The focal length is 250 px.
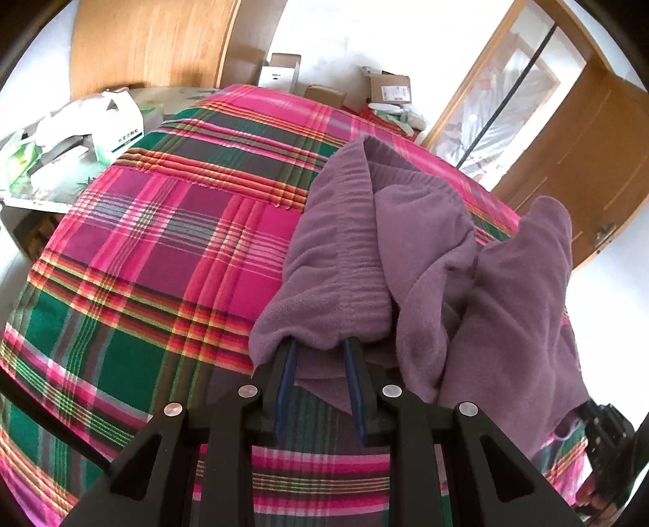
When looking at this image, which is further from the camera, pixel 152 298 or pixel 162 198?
pixel 162 198

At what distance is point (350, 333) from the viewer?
11.7 cm

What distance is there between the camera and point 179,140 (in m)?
0.20

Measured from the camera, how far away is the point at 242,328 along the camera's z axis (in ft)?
0.45

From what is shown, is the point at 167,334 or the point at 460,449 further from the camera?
the point at 167,334

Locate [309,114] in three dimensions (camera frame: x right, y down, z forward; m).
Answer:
(-0.022, -0.251, 0.322)

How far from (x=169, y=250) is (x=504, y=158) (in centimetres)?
216.1

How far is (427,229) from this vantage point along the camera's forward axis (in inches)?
5.10

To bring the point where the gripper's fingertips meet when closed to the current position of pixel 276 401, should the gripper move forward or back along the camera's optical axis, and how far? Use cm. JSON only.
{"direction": "back", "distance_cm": 5.7}

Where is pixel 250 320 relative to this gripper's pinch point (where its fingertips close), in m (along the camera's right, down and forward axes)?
(-0.042, -0.011, 0.009)

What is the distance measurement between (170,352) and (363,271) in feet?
0.37

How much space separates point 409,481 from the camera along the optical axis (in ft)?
0.14

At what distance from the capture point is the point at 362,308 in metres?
0.12

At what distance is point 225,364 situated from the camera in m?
0.12

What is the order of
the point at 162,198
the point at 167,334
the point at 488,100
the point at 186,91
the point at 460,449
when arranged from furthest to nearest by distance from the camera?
the point at 488,100 > the point at 186,91 > the point at 162,198 > the point at 167,334 > the point at 460,449

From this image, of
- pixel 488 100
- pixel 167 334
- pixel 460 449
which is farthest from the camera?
pixel 488 100

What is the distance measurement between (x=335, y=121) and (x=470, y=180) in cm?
30.6

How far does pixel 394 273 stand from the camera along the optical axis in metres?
0.13

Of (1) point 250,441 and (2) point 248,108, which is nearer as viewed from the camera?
(1) point 250,441

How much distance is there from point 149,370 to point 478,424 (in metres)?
0.15

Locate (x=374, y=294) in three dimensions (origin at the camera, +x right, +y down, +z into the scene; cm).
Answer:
(2.6, 0.8, 12.5)

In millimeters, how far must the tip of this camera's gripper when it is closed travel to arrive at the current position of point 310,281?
34

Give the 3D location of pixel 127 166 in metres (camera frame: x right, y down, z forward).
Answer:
(-0.181, -0.104, 0.161)

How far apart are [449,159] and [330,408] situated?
1912 mm

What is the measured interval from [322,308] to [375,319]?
0.03 meters

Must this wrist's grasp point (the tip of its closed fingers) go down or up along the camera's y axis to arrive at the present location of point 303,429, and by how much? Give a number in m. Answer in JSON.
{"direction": "down", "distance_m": 0.046}

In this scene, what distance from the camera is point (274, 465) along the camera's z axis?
0.10 m
